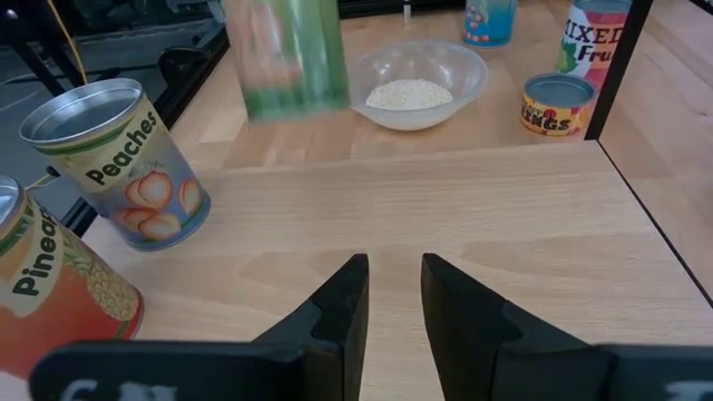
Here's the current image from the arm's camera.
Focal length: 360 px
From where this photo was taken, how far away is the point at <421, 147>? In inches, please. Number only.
14.6

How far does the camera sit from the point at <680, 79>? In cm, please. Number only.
39.3

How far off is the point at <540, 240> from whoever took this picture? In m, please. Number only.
0.222

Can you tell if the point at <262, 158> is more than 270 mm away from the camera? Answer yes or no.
Yes

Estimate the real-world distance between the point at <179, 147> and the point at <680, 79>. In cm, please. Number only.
57.2

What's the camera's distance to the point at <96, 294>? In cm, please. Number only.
18.9

